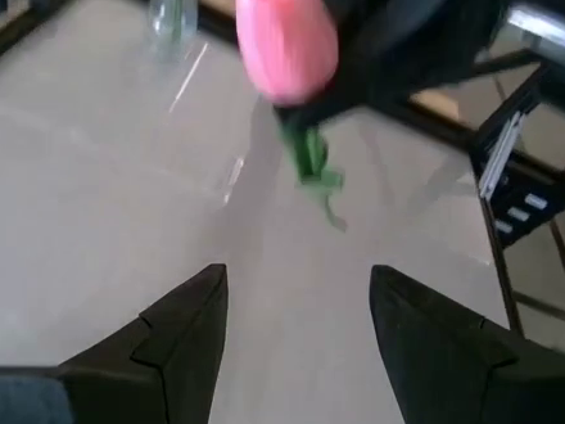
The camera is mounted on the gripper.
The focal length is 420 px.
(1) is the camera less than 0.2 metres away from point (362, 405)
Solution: nope
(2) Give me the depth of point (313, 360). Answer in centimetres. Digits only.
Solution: 41.2
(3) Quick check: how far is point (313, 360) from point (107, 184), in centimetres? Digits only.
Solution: 28.2
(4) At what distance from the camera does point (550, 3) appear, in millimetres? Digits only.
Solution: 145
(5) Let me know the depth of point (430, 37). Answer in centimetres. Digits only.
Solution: 16.2
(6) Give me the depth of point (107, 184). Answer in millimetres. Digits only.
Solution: 438
